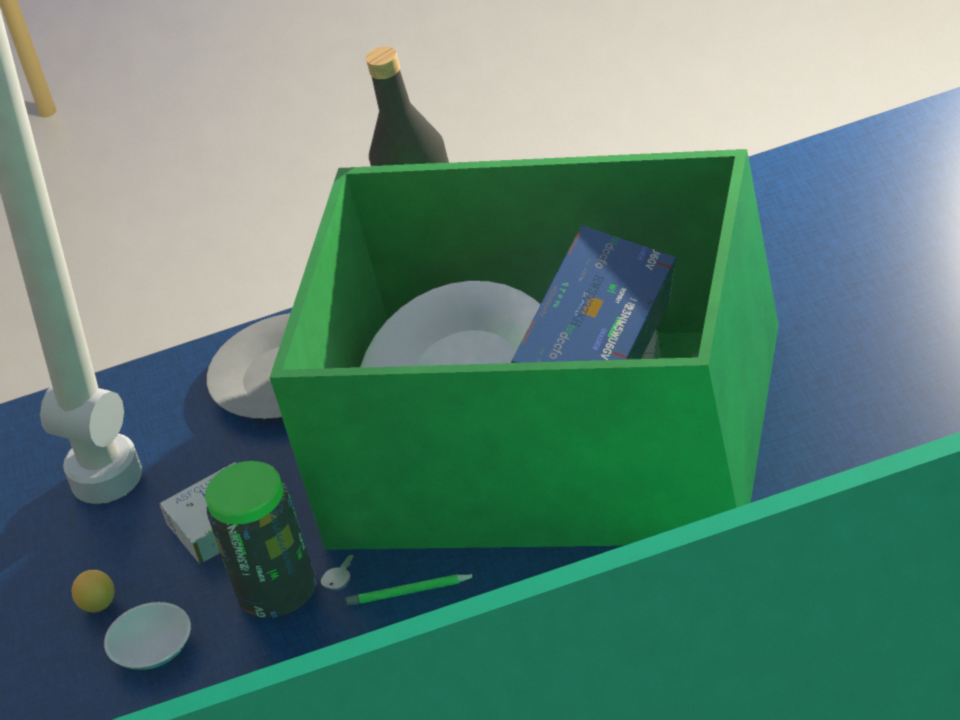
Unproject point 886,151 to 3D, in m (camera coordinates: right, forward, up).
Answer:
(0.420, 3.234, 0.215)

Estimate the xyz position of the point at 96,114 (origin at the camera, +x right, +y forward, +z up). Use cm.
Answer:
(-59.2, 483.8, 37.9)

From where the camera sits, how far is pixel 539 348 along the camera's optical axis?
2.84 metres

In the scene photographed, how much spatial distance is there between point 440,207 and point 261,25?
77.57 inches

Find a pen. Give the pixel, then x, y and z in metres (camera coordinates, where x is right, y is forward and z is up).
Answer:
[406,589], at (-0.068, 2.879, -0.211)

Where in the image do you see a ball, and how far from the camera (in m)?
(93, 591), 2.922 m

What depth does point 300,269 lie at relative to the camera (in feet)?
14.59

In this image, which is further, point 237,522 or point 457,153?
point 457,153

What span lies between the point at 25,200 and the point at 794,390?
747 millimetres

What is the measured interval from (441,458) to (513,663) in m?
0.41

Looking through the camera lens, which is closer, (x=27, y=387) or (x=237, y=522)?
(x=237, y=522)

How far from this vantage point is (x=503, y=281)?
10.087ft

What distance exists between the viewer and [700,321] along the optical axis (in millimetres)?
3065

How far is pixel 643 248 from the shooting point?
291.7 centimetres

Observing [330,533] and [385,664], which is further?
[330,533]

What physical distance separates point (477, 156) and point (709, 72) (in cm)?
36.6

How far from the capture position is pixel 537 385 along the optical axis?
275.8 cm

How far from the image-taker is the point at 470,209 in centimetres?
301.9

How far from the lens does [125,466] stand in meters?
3.05
